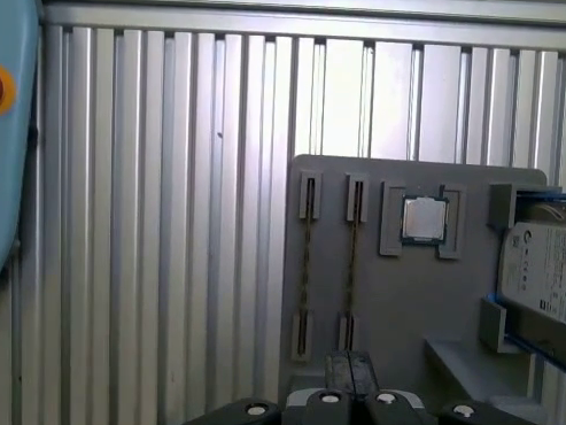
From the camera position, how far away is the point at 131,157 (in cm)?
37.2

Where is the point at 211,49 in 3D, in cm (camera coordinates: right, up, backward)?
(-5.6, 12.9, -36.7)

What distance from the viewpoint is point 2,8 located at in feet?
1.09

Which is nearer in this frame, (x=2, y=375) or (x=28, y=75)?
(x=28, y=75)

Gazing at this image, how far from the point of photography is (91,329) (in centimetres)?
38.2

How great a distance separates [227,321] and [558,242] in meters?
0.25

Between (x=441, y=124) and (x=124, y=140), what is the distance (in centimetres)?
25.4

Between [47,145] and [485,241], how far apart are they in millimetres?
358

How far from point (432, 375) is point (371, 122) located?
21.2 cm

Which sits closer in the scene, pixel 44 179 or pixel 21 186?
pixel 21 186

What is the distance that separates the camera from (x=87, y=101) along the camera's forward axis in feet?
1.22

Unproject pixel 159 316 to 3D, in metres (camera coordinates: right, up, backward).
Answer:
(-0.101, -0.085, -0.376)

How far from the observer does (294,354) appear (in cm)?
35.4

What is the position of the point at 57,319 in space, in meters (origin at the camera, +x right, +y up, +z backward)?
(-0.183, -0.088, -0.379)

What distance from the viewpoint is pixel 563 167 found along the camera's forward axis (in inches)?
13.98

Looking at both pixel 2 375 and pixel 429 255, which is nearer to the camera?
pixel 429 255

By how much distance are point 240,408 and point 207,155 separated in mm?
286

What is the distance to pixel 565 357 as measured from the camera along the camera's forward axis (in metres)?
0.26

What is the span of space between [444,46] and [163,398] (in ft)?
1.21

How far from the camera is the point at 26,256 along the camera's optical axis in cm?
37.9

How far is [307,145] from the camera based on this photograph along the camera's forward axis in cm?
36.5
